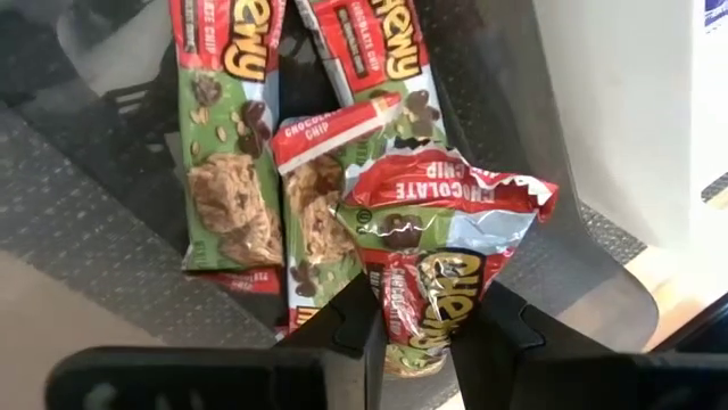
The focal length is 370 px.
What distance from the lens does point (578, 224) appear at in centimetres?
22.2

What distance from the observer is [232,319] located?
6.37 inches

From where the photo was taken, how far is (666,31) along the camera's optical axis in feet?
0.263

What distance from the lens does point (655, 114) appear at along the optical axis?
95 mm

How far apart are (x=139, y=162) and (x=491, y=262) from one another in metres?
0.117

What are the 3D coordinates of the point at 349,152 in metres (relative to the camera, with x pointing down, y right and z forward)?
(-0.018, -0.005, 0.116)

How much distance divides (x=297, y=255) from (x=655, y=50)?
0.382ft

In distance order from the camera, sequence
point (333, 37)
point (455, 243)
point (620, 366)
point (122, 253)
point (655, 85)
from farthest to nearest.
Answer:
point (122, 253) > point (333, 37) > point (655, 85) > point (455, 243) > point (620, 366)

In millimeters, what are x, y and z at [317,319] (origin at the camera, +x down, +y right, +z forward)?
(21, -9, 68)

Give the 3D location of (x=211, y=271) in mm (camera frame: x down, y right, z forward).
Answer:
(23, -58, 135)

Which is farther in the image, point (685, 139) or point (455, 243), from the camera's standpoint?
point (685, 139)

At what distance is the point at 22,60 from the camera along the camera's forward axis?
0.103 metres

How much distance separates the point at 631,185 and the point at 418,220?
0.093 metres

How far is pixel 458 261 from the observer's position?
6.9 cm

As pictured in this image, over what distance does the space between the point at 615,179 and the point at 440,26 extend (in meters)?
0.079

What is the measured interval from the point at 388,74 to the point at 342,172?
0.117ft

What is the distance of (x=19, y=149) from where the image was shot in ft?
0.366

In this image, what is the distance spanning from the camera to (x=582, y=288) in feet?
0.835

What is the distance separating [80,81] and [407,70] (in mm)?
101

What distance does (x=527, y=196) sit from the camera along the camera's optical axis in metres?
0.068

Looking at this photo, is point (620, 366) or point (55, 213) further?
point (55, 213)

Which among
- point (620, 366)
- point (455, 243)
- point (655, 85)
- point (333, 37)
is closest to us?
point (620, 366)

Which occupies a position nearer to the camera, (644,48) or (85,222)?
(644,48)
